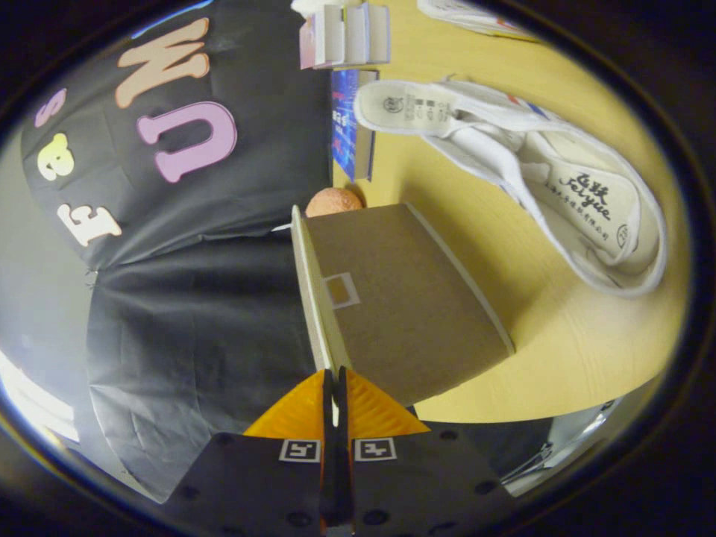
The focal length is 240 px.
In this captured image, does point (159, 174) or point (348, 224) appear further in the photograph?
point (159, 174)

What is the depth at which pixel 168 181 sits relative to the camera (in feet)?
2.058

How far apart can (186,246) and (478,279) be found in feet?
3.424

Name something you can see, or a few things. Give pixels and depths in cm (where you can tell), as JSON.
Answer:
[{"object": "wooden table", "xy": [570, 351]}, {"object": "brown cardboard storage box", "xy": [407, 298], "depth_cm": 21.9}, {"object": "blue packet", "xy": [347, 122], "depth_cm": 38.7}]

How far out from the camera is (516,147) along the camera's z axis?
110 mm

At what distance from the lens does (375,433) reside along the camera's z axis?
0.075 metres

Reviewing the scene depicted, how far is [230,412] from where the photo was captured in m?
0.516

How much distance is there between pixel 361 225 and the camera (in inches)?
11.36

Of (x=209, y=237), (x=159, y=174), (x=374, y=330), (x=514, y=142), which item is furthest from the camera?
(x=209, y=237)

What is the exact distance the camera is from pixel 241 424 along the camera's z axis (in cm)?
49.8

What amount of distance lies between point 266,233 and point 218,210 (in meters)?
0.227

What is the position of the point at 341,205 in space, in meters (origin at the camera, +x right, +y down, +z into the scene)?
(-0.033, -0.155, 0.509)

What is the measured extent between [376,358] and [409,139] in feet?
1.041

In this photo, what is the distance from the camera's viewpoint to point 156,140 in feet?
1.552

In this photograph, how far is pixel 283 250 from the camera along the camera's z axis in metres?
0.874

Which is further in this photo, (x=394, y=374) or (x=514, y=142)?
(x=394, y=374)

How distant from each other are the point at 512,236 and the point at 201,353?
83.3cm

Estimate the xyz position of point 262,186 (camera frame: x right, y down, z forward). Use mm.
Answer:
(-337, -341, 788)
